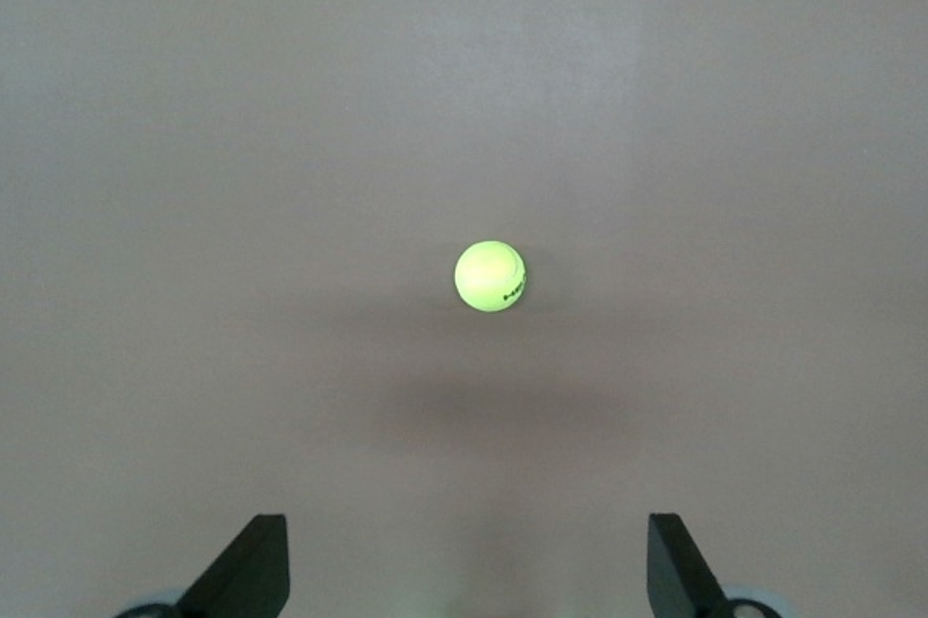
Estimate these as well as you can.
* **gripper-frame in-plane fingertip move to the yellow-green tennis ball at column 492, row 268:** left by 1 cm and up by 5 cm
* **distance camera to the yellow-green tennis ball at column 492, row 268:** 55 cm
